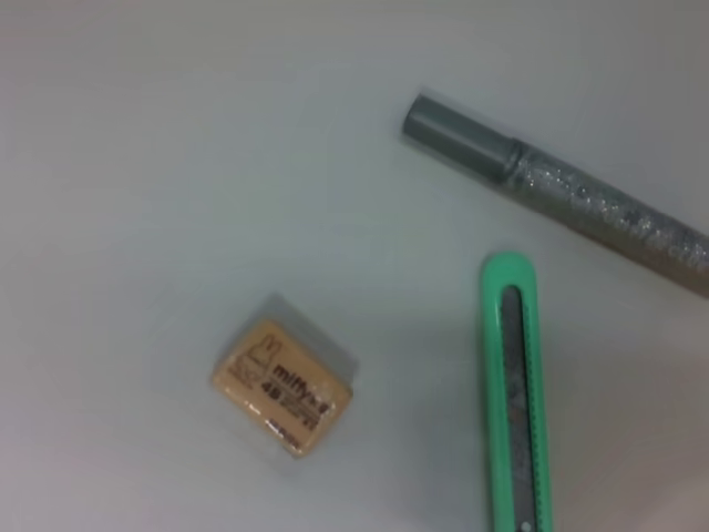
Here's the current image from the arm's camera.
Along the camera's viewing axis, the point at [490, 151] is 187 mm out.
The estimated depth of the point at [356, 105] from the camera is 193 mm.
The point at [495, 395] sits 182 mm from the camera.
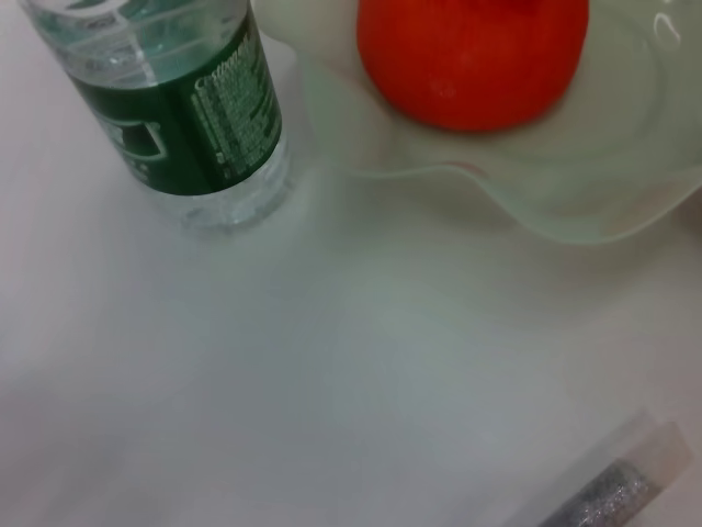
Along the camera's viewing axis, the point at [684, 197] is 180 mm out.
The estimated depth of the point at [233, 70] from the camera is 198 mm.
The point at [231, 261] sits 251 mm from the camera.
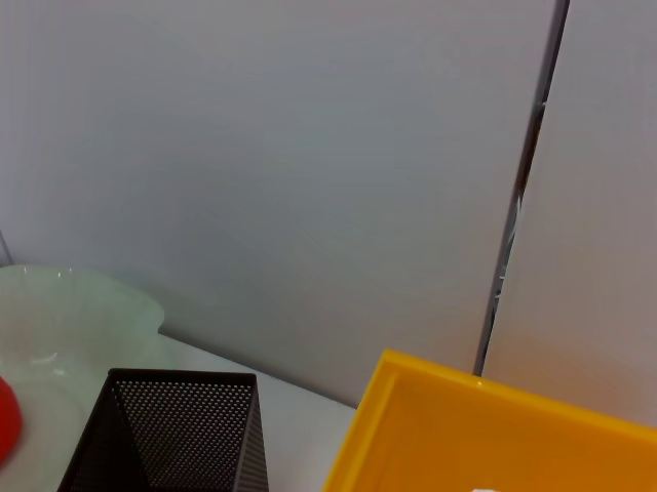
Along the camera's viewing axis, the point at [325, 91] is 301 mm out.
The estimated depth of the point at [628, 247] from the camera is 281 mm.
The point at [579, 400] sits 344 mm from the camera.
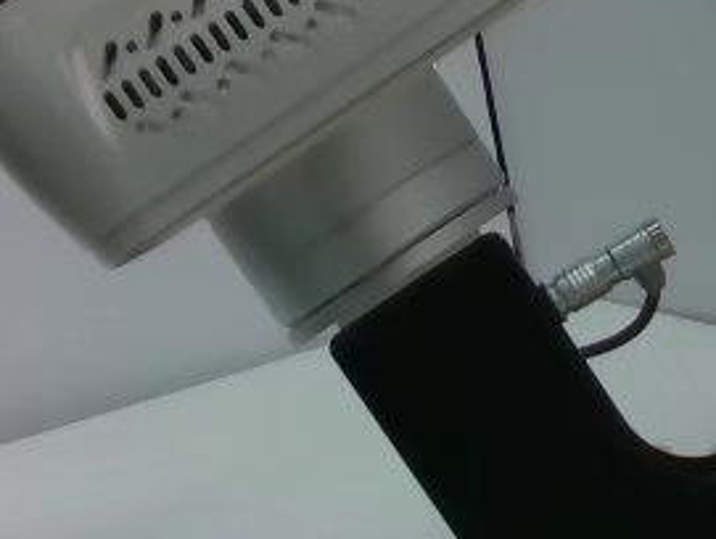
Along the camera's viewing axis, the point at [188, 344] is 917 mm out.
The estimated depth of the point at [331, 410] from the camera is 802 mm.
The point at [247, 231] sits 298 mm from the camera.
